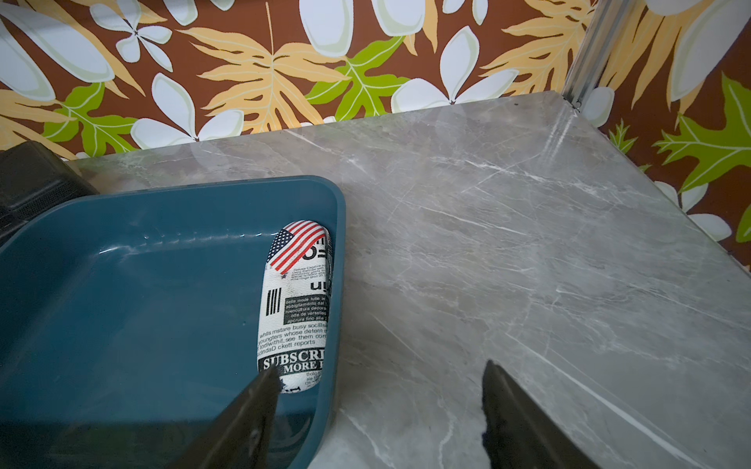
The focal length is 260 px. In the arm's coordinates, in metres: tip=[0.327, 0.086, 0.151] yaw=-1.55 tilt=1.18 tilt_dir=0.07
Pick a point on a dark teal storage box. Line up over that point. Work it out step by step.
Dark teal storage box: at (131, 274)
Spot straight below the gripper: (396, 434)
Error right in the picture ≈ -0.304 m
Error up in the picture ≈ 0.141 m
Picture right, in the arm's axes = (cos(yaw), sin(yaw)) = (cos(-1.55), sin(-1.55)) = (0.021, -1.000)
Picture up, in the arm's axes = (-sin(yaw), cos(yaw)) = (1.000, 0.021)
Move = error right × picture right + error up × picture up = -0.304 × (0.021, -1.000) + 0.141 × (1.000, 0.021) = (0.135, 0.307) m
Target = tip + move = (0.327, 0.086) + (0.135, 0.307) = (0.462, 0.393) m
Length of the move = √(0.135² + 0.307²) = 0.335 m
Lined up before moving (within 0.02 m)? 0.335 ≥ 0.02, so no
